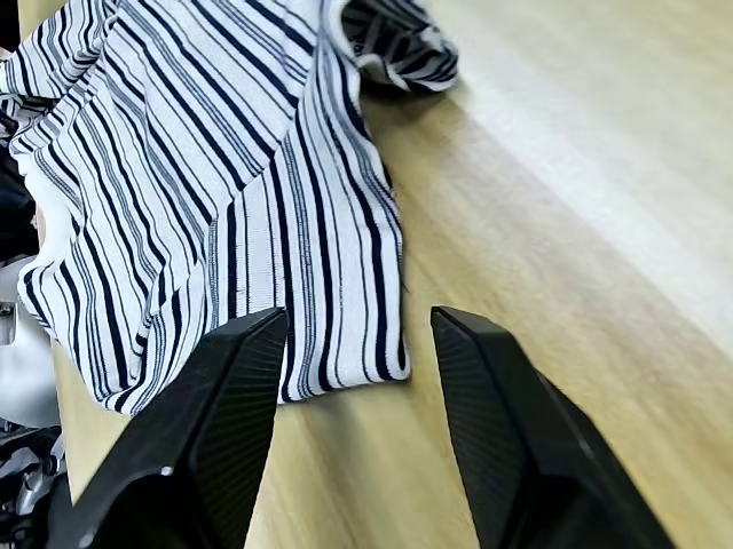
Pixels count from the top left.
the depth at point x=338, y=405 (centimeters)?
12.4 cm
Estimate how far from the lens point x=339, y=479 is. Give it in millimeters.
120 mm
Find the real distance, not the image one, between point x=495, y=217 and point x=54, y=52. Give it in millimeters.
375 mm
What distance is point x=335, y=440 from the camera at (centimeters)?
12.3 cm
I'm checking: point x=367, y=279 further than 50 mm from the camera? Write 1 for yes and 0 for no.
1
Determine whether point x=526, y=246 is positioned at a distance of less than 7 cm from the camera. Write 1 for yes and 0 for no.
0
